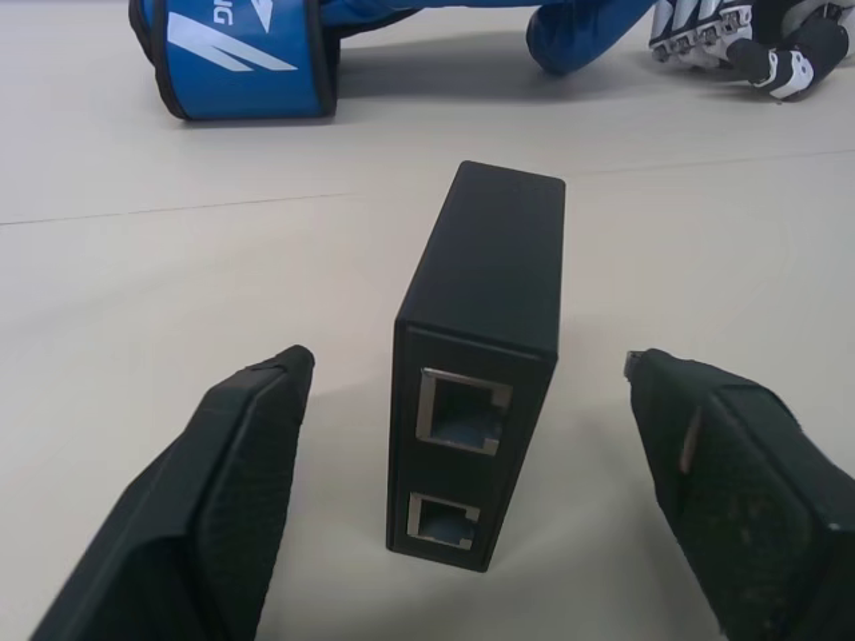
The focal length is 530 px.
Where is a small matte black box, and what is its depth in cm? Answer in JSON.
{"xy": [480, 362], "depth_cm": 6.8}
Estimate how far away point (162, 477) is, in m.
0.060
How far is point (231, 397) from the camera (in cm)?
7.2
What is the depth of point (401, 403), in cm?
7.4
